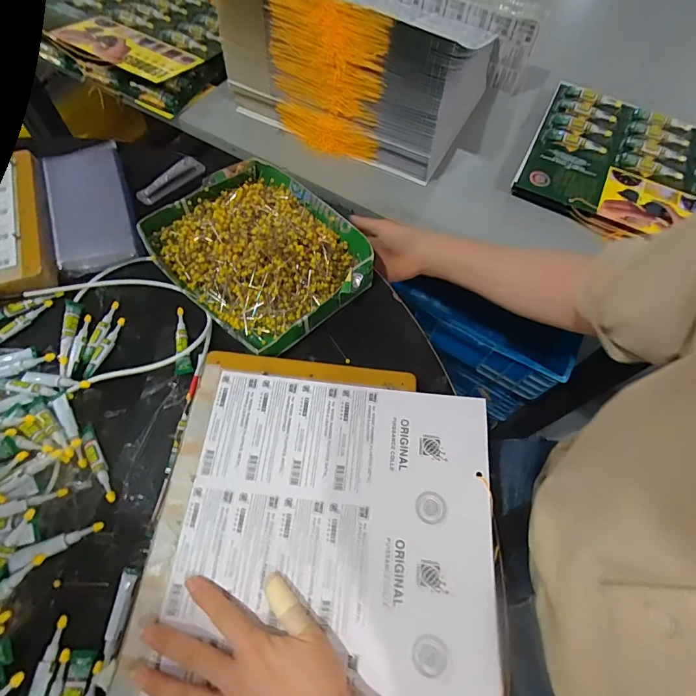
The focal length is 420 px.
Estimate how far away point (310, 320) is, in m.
0.51
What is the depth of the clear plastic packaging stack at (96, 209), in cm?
57.3
